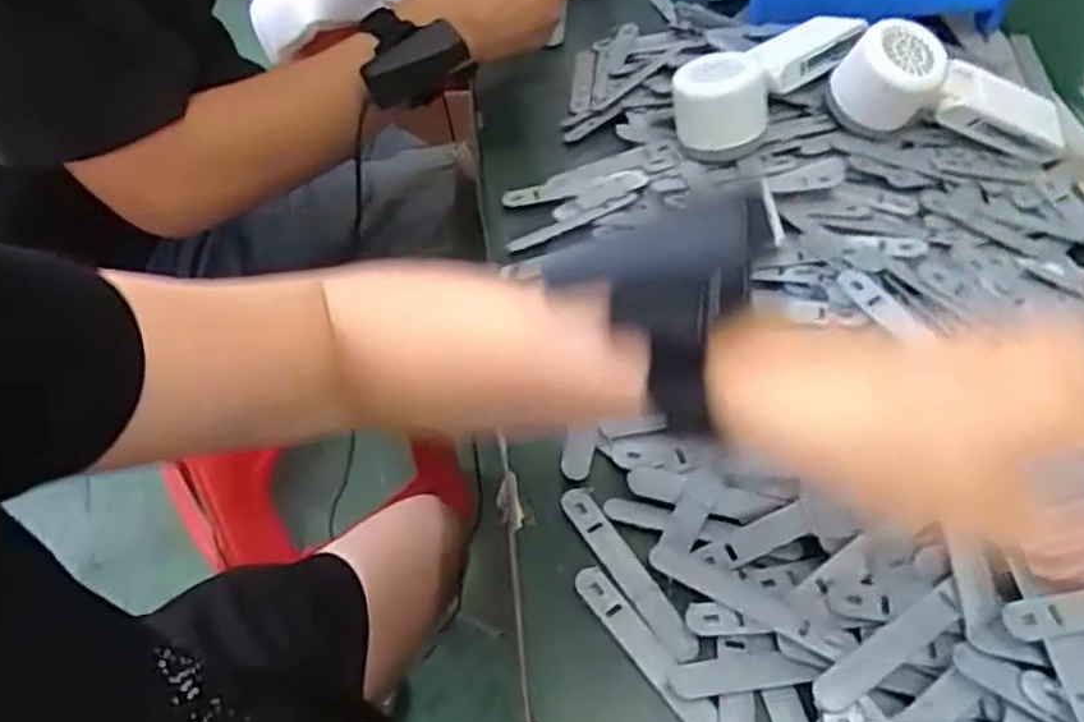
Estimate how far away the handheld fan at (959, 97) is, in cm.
55.1
